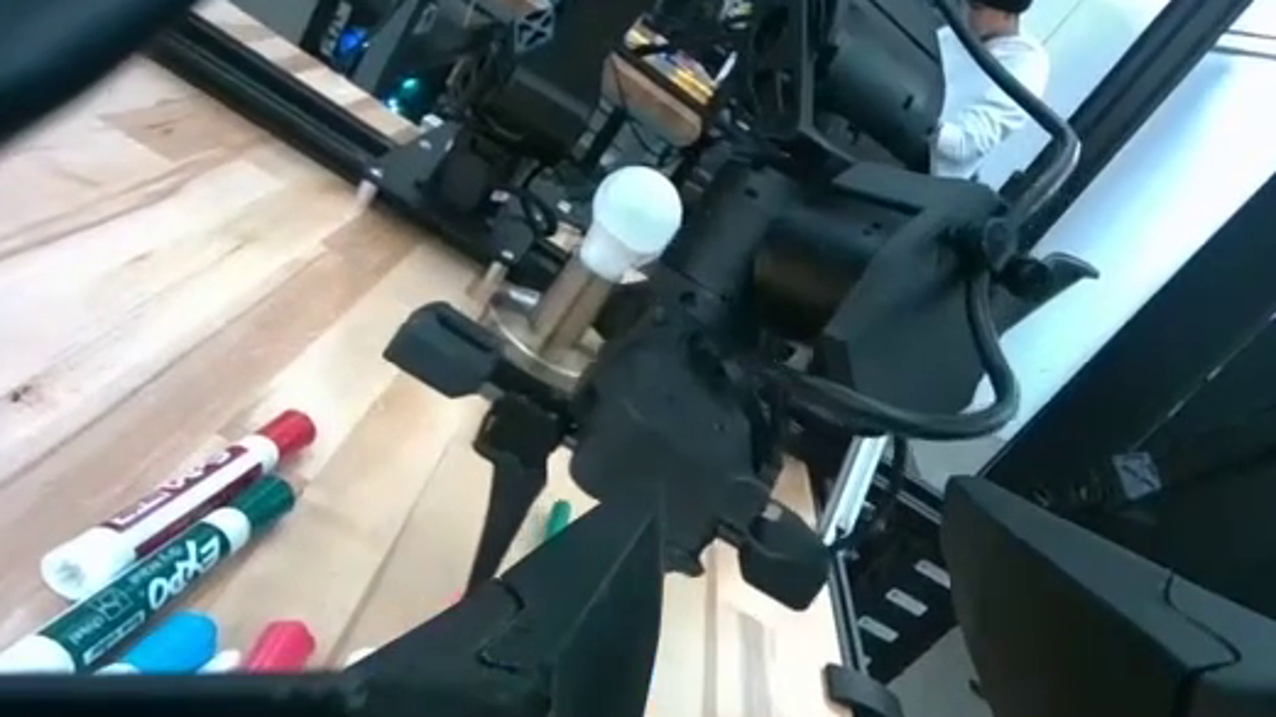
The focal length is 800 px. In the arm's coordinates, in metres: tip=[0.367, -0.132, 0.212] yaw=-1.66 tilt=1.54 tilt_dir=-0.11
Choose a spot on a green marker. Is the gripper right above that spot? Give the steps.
Green marker: at (84, 632)
Spot straight below the gripper: below the picture
Offset right in the picture: about -0.115 m
Offset up in the picture: about 0.093 m
Picture right, in the arm's axes = (cos(yaw), sin(yaw)) = (cos(-1.66), sin(-1.66)) = (-0.089, -0.996)
Picture up, in the arm's axes = (-sin(yaw), cos(yaw)) = (0.996, -0.089)
Move = offset right * picture right + offset up * picture up = -0.115 * (-0.089, -0.996) + 0.093 * (0.996, -0.089) = (0.103, 0.106) m
New position = tip + move = (0.367, -0.132) + (0.103, 0.106) = (0.470, -0.026) m
Length of the move = sqrt(0.103^2 + 0.106^2) = 0.148 m
Lined up (within 0.02 m)? 0.148 >= 0.02, so no
